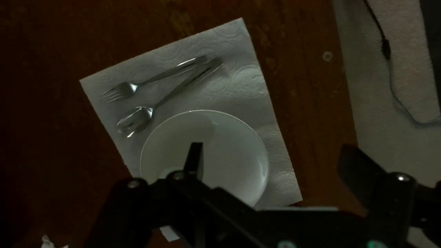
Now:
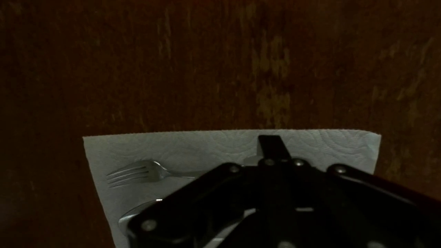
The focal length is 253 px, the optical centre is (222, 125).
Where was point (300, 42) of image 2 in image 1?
out of view
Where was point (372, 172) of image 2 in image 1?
[251, 44]
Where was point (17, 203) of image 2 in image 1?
[51, 144]
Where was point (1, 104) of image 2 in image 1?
[26, 74]
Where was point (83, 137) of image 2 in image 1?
[80, 80]
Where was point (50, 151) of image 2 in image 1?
[62, 97]
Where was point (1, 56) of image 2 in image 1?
[19, 42]
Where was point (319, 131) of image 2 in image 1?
[213, 29]
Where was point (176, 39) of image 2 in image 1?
[114, 0]
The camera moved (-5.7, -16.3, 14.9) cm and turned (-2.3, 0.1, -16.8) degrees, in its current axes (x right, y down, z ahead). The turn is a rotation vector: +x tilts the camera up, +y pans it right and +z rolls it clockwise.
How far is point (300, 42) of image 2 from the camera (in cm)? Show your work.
In image 1: out of view, so can't triangulate
Estimated depth ~ 20.3 cm
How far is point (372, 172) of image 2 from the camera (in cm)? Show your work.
In image 1: (251, 44)
Lens distortion: small
With the camera's turn undone = (251, 44) rotated by (2.3, -0.1, 16.8) degrees = (275, 45)
Shift in y = 45 - 172 = -127 px
Pixels from centre = 45 - 125 = -80 px
Depth = (focal length * move down - pixels from centre * move ahead) / shift = (253 * (-16.3) - (-80) * 14.9) / (-127) = (-4123.9 - (-1192)) / (-127) = -2931.9 / (-127) = 23.1 cm
